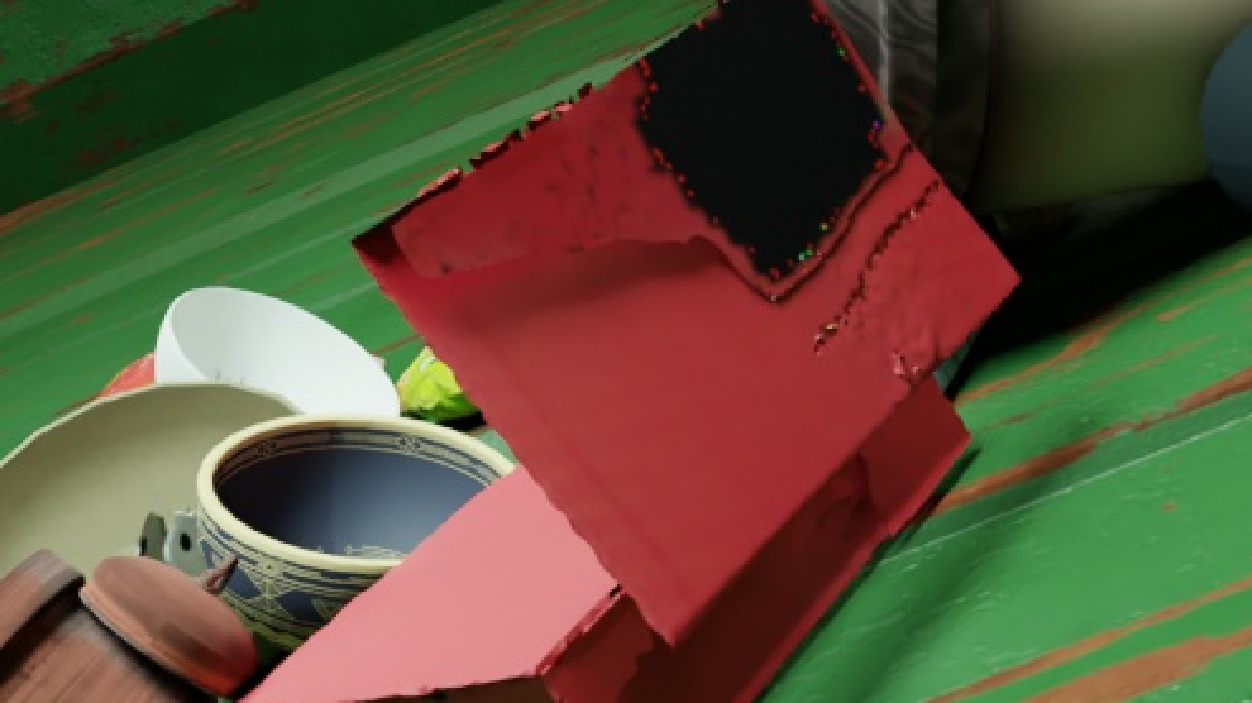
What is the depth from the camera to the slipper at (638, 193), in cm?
113.3
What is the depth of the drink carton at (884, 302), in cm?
87.8
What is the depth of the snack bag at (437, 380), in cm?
115.0
